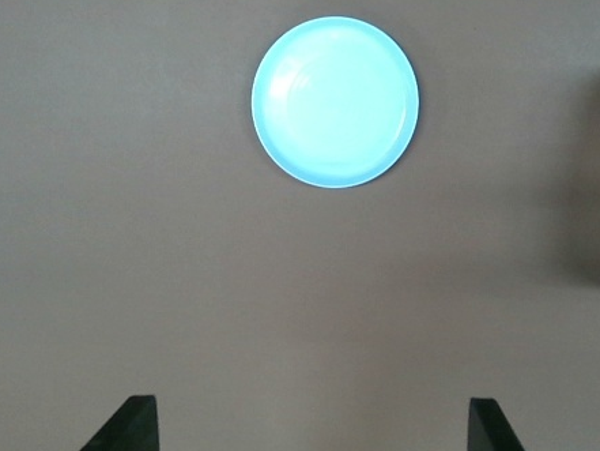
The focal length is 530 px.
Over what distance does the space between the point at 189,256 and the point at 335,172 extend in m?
0.207

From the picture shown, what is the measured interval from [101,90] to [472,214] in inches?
17.92

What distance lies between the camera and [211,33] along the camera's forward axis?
23.68 inches

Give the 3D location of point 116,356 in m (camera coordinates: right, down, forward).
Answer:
(-0.233, 0.167, 0.695)

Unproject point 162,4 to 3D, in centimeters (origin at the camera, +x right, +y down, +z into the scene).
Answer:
(-15.2, -24.6, 60.2)

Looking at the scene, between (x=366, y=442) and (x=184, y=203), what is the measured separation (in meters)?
0.383

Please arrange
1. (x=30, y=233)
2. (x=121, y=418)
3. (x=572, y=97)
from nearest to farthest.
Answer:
1. (x=121, y=418)
2. (x=572, y=97)
3. (x=30, y=233)

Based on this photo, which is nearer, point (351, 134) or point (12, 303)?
point (351, 134)

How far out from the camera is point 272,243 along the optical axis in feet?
2.104

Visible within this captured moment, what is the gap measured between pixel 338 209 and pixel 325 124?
99mm

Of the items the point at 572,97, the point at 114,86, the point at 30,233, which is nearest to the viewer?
the point at 572,97

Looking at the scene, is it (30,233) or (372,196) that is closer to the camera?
(372,196)

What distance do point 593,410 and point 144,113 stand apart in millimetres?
662

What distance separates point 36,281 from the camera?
2.252 feet

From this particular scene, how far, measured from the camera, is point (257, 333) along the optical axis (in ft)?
2.186

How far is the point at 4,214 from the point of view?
2.210 feet

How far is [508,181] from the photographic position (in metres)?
0.594

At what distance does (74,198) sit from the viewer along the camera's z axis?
659 millimetres

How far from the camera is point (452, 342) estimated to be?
2.098ft

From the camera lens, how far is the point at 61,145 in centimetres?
64.8

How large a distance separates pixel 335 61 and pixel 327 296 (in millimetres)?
275

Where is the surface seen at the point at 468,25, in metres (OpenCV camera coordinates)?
(0.186, -0.221, 0.566)

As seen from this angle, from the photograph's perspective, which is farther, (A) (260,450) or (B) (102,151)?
(A) (260,450)
